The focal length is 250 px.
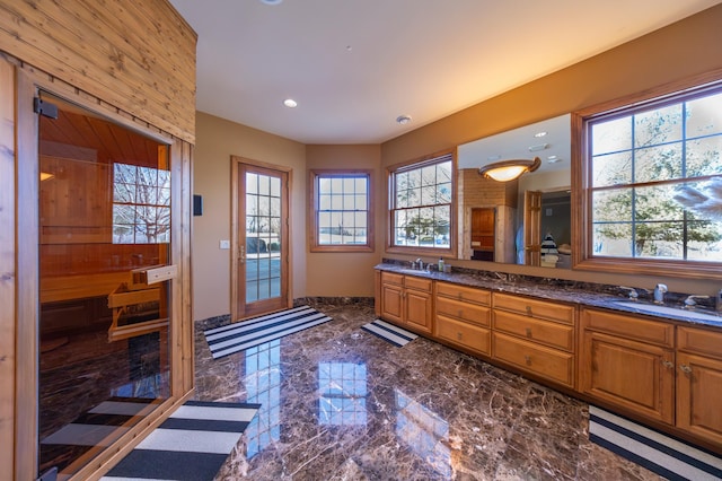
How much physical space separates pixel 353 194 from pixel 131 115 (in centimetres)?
344

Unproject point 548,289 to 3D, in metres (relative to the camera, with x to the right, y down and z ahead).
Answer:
(1.86, 0.49, 2.51)

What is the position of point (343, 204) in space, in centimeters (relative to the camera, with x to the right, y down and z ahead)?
(-33, -67, 480)

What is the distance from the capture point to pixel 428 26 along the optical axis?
2.03 metres

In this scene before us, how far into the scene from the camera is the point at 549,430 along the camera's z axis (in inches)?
70.2

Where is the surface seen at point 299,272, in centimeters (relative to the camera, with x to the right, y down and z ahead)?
(-114, 59, 468)

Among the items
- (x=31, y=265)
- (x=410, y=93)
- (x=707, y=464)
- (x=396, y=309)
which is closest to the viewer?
(x=31, y=265)

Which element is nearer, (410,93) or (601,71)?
(601,71)

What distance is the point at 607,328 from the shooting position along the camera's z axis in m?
1.95

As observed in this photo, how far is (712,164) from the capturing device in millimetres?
1929

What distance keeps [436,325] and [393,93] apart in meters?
2.87

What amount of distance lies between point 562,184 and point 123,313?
162 inches

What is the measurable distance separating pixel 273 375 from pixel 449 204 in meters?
3.06

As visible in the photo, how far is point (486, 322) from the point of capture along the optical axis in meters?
2.67

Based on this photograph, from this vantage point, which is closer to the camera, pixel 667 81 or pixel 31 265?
pixel 31 265

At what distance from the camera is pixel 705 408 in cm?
158

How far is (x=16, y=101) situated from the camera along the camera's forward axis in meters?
1.07

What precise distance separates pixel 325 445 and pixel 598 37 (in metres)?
3.77

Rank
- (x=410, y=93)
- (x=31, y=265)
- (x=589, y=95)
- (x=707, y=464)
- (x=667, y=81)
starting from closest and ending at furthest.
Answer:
(x=31, y=265), (x=707, y=464), (x=667, y=81), (x=589, y=95), (x=410, y=93)

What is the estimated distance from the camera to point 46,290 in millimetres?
1278

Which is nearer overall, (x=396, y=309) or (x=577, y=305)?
(x=577, y=305)

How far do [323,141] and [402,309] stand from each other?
3199mm

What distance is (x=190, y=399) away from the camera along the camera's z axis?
6.77 ft
